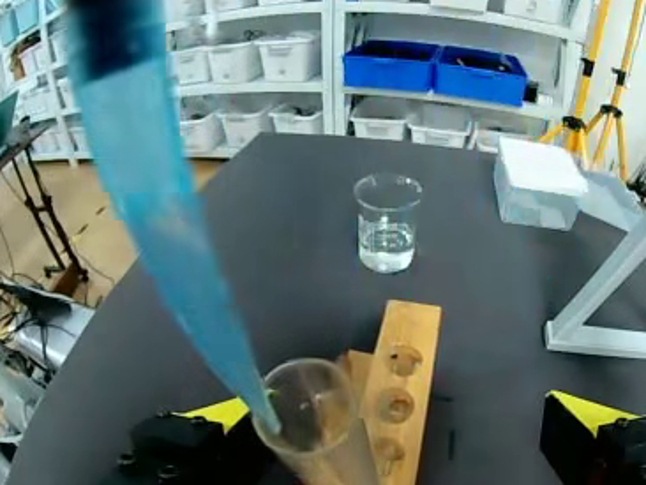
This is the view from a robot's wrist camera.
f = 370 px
how far away is the white box near <540, 180> from the camera in this shot
Reply in plain English.

From the lens, the white box near <540, 180> is about 38.4 centimetres away.

Depth to pixel <235, 207>, please. Reply in plain English.

The z-distance from the camera to pixel <235, 207> is 50.7 centimetres.

Checking: how far is the white box near <540, 180> from pixel <546, 358>? Reply in plain English.

The distance separating the white box near <540, 180> and pixel <546, 358> is roughly 22.1 centimetres.

Judging from the image, how far is pixel <332, 156> from pixel <641, 170>? Reply in plain English.

Between pixel <332, 156> and pixel <641, 170>, the distance is 234.0 centimetres.

